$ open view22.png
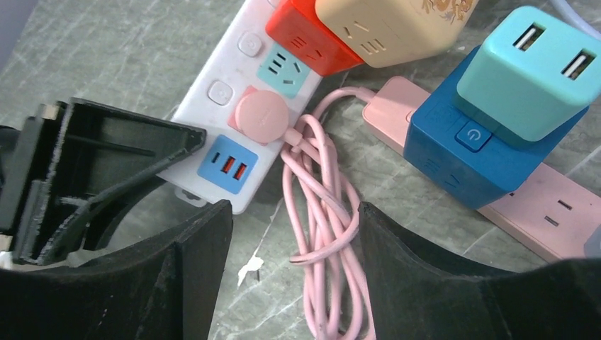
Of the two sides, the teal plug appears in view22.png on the right.
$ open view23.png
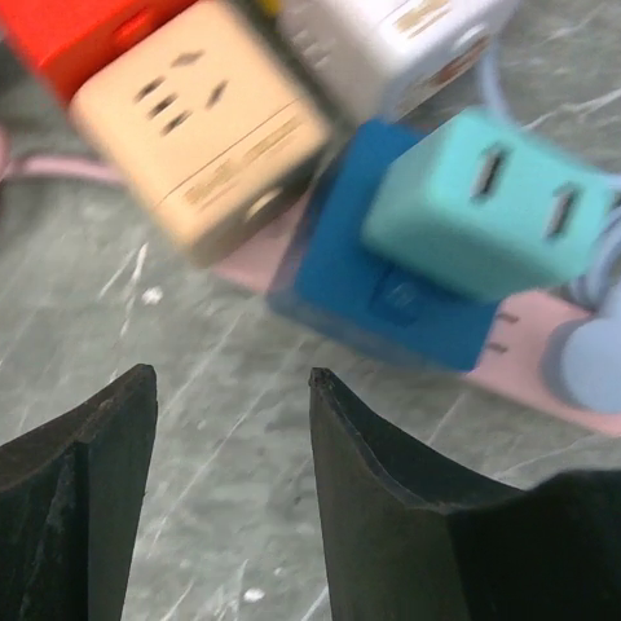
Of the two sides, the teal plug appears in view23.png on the right.
